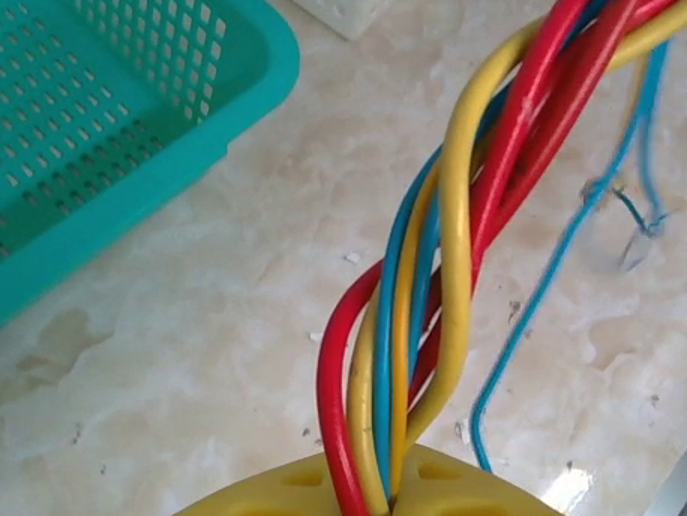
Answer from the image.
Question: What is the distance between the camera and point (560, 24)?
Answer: 2.5 inches

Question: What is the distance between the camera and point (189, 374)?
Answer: 11.9 inches

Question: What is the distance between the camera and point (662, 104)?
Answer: 17.0 inches

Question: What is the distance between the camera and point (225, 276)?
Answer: 12.8 inches

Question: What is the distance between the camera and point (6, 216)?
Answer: 12.3 inches

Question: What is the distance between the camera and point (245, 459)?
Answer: 11.5 inches

